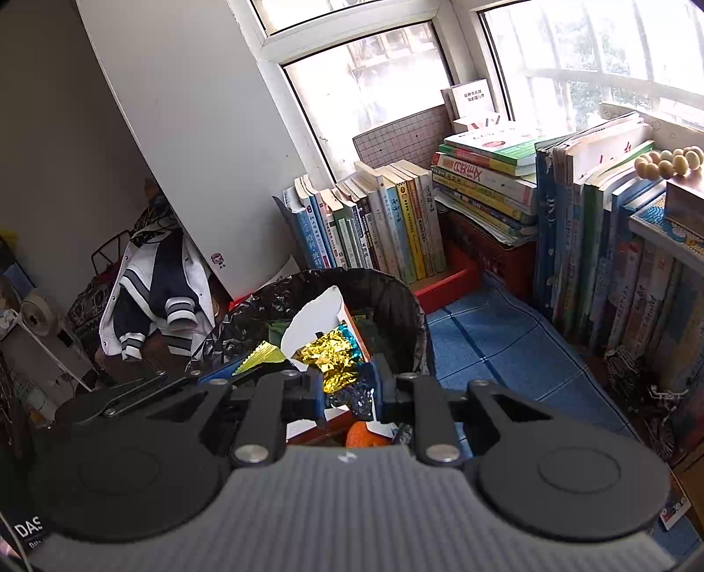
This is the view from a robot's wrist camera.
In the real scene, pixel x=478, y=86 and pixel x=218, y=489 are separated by 80.1 cm, point to point.
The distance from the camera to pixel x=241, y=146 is 61.7 cm.
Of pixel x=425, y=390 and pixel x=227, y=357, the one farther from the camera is pixel x=227, y=357.
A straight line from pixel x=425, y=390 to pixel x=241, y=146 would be 66.1 cm long.
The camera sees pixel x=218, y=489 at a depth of 4.5 cm.
